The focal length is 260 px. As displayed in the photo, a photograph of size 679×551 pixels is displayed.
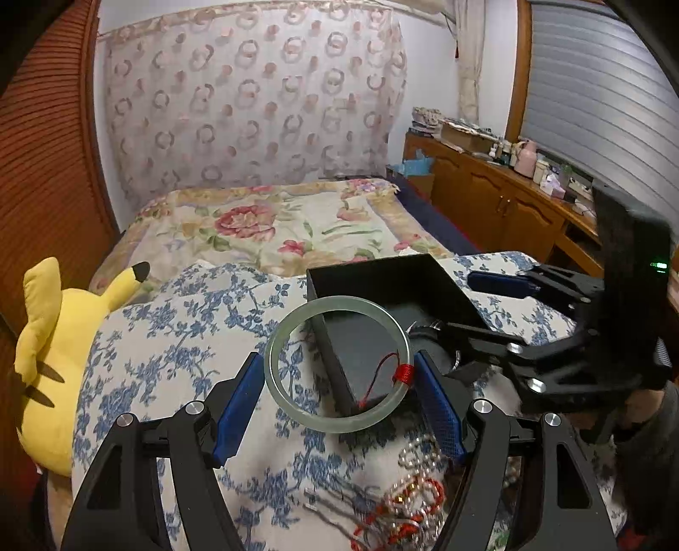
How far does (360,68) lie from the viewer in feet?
4.700

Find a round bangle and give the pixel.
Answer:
(338,365)

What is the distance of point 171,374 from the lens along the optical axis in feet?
0.638

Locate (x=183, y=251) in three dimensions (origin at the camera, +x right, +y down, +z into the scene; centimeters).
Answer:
(-54.0, -13.0, 78.5)

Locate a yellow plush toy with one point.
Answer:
(55,360)

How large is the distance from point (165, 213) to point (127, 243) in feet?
0.786

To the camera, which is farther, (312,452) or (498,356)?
(312,452)

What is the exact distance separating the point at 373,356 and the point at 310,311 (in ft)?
0.348

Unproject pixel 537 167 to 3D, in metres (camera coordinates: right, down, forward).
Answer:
(1.197, -0.733, 1.115)

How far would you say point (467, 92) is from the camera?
142.5 centimetres

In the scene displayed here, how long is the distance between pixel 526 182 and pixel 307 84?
1.595 meters

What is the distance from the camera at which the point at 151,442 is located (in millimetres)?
56

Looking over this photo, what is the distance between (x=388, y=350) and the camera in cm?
23.1

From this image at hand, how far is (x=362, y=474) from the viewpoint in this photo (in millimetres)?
152

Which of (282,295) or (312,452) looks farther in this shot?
(282,295)

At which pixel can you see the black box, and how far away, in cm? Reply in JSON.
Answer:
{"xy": [395, 280], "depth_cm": 26.2}

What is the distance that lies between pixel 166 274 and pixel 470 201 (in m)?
1.673

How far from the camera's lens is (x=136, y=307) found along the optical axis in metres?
0.245

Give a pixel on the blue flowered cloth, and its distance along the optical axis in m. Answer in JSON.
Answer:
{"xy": [178, 339], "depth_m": 0.223}

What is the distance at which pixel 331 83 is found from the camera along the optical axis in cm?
148.2
